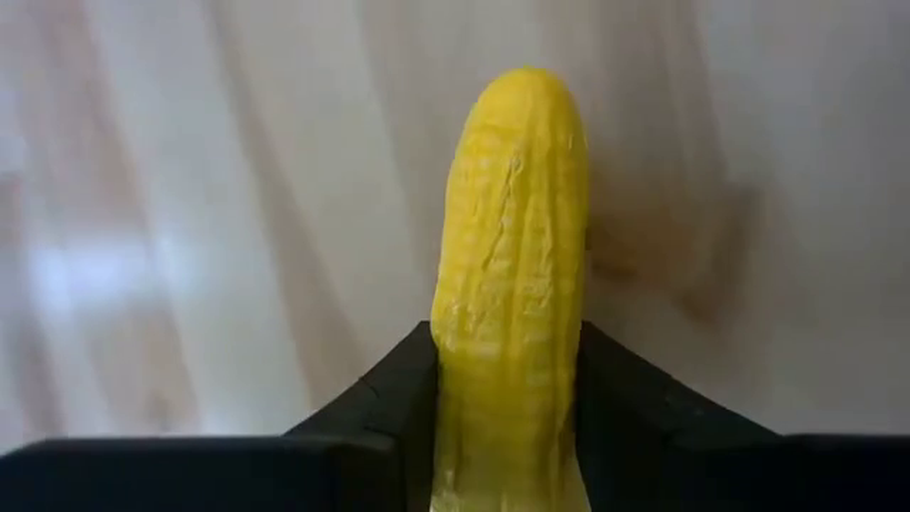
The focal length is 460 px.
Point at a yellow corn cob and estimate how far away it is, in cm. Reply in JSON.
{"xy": [506, 303], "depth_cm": 8.4}
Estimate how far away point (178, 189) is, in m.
0.143
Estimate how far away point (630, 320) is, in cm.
11.2
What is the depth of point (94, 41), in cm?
14.4
